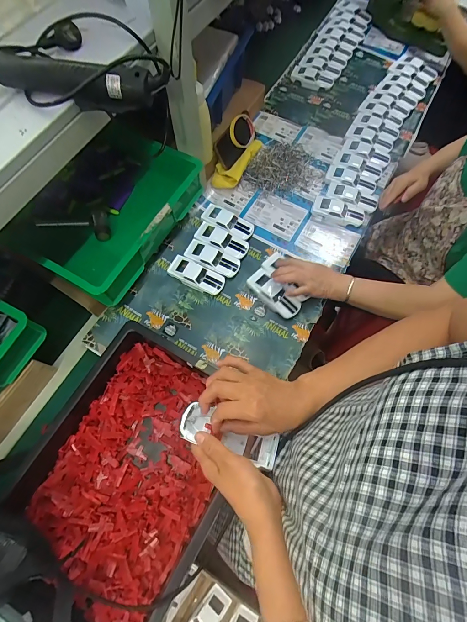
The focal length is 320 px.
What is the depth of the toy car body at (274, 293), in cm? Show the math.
Edge pixels: (251, 276), (295, 315)
Actual size ≈ 13.4 cm
Size in the image = √((295 − 251)² + (315 − 276)²) = 59 px
Distance from the camera = focal length × actual size ÷ size in the image = 320 × 13.4 ÷ 59 = 72.7 cm
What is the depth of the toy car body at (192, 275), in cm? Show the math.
Edge pixels: (170, 263), (222, 289)
Actual size ≈ 13.2 cm
Size in the image = √((222 − 170)² + (289 − 263)²) = 58 px
Distance from the camera = focal length × actual size ÷ size in the image = 320 × 13.2 ÷ 58 = 72.8 cm
